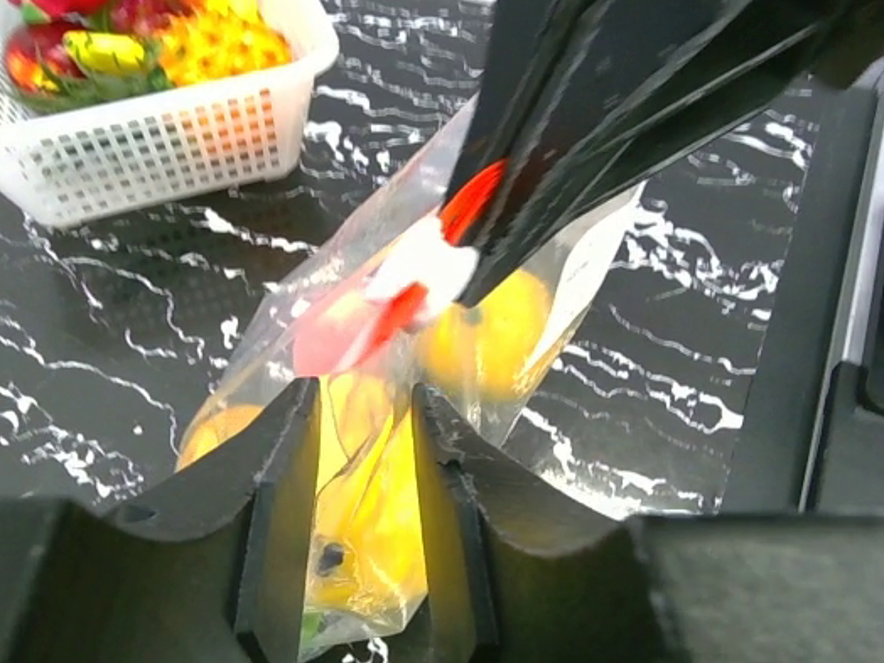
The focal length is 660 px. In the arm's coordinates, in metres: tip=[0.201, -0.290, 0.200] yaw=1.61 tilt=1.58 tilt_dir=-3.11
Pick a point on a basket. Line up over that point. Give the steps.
Basket: pixel (93, 162)
Spot straight below the gripper: (389, 641)
Error right in the image ≈ -0.185 m
Error up in the image ≈ 0.266 m
Image right, in the arm's axes = (cos(yaw), sin(yaw)) = (cos(1.61), sin(1.61)) = (-0.039, 0.999)
Image up, in the arm's axes = (-sin(yaw), cos(yaw)) = (-0.999, -0.039)
Move = error right * image right + error up * image up = -0.185 * (-0.039, 0.999) + 0.266 * (-0.999, -0.039) = (-0.259, -0.195) m
New position = tip + move = (0.201, -0.290) + (-0.259, -0.195) = (-0.058, -0.485) m
Distance to move = sqrt((-0.259)^2 + (-0.195)^2) = 0.324 m
Lined up before the move (within 0.02 m)? 0.324 >= 0.02, so no
